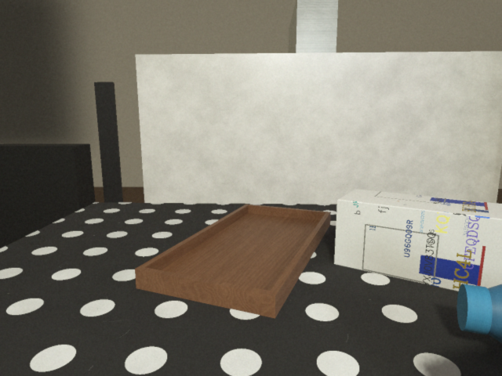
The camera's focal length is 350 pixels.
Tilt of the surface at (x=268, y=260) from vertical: 90 degrees
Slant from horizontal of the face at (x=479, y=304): 51 degrees
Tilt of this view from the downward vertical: 79 degrees
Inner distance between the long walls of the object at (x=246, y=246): 11.7 cm
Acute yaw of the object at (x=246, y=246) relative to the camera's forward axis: 22 degrees
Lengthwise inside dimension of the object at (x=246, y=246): 24.3 cm
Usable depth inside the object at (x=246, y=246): 1.3 cm
